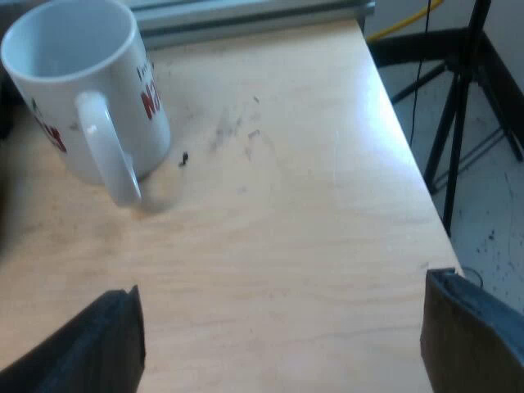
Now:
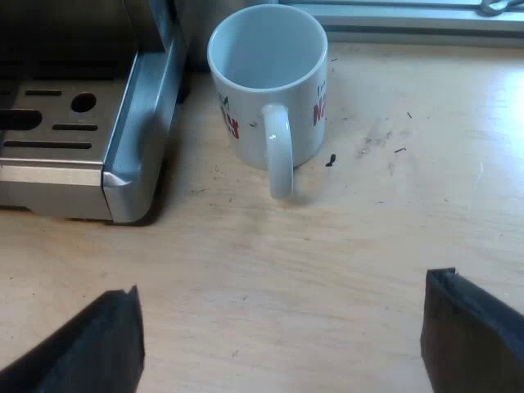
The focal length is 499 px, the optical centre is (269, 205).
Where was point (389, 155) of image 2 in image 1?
[243, 141]
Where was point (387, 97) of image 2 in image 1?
[230, 87]
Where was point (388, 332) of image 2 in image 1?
[278, 321]
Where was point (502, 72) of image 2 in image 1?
[336, 43]
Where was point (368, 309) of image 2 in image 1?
[252, 302]
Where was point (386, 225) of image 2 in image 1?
[254, 210]
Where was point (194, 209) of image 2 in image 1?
[32, 247]
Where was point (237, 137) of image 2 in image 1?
[64, 150]
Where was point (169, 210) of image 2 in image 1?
[1, 256]
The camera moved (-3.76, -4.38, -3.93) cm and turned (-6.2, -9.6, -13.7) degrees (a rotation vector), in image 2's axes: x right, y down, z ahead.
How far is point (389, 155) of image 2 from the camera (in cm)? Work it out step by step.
Same point in image 1: (243, 141)
Lens distortion: small
Corrected for the turn = (243, 141) rotated by (6.2, 9.6, 13.7) degrees = (350, 90)
Shift in y = 90 − 155 = -65 px
Pixels from centre = 90 − 205 = -115 px
Depth = (focal length × move down − pixels from centre × move ahead) ÷ shift = (499 × (-4.38) − (-115) × (-3.93)) ÷ (-65) = (-2185.62 − 451.95) ÷ (-65) = -2637.57 ÷ (-65) = 40.6 cm
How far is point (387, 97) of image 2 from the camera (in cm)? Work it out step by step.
Same point in image 1: (230, 87)
Lens distortion: small
Corrected for the turn = (230, 87) rotated by (6.2, 9.6, 13.7) degrees = (350, 32)
Shift in y = 32 − 97 = -65 px
Pixels from centre = 32 − 205 = -173 px
Depth = (focal length × move down − pixels from centre × move ahead) ÷ shift = (499 × (-4.38) − (-173) × (-3.93)) ÷ (-65) = (-2185.62 − 679.89) ÷ (-65) = -2865.51 ÷ (-65) = 44.1 cm
